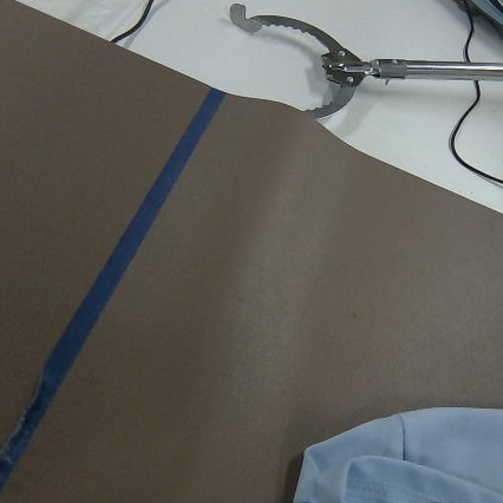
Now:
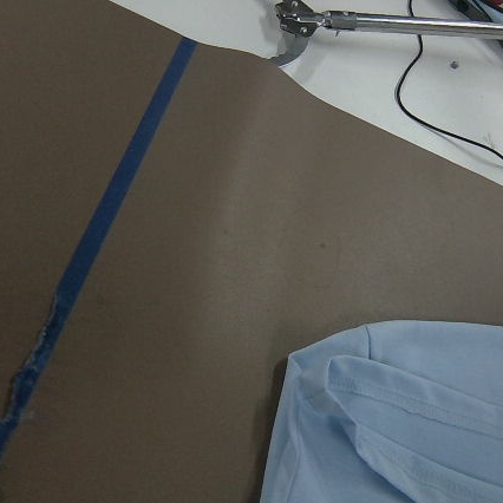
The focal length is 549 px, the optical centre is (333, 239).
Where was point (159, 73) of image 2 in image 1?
[182, 127]
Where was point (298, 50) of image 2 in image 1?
[343, 100]
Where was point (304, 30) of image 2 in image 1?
[350, 79]
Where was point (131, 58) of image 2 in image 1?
[154, 112]
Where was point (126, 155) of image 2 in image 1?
[138, 214]
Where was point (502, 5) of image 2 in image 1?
out of view
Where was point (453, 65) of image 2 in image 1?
out of view
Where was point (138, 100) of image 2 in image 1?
[157, 156]
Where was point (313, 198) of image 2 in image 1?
[345, 261]
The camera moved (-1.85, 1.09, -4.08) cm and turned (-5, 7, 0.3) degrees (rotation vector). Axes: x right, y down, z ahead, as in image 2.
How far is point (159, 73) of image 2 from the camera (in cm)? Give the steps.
In image 1: (182, 127)
Lens distortion: small
Without the rotation = (182, 127) rotated by (5, -7, -0.3) degrees = (102, 71)
Disparity in x = 102 - 159 = -57 px
Pixels from centre = 102 - 333 = -231 px
Depth = (focal length × move right - pixels from centre × move ahead) / disparity = (549 × (-1.85) - (-231) × (-4.08)) / (-57) = (-1015.65 - 942.48) / (-57) = -1958.13 / (-57) = 34.4 cm
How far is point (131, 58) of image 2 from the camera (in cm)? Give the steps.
In image 1: (154, 112)
Lens distortion: small
Without the rotation = (154, 112) rotated by (5, -7, -0.3) degrees = (70, 54)
Disparity in x = 70 - 131 = -61 px
Pixels from centre = 70 - 333 = -263 px
Depth = (focal length × move right - pixels from centre × move ahead) / disparity = (549 × (-1.85) - (-263) × (-4.08)) / (-61) = (-1015.65 - 1073.04) / (-61) = -2088.69 / (-61) = 34.2 cm
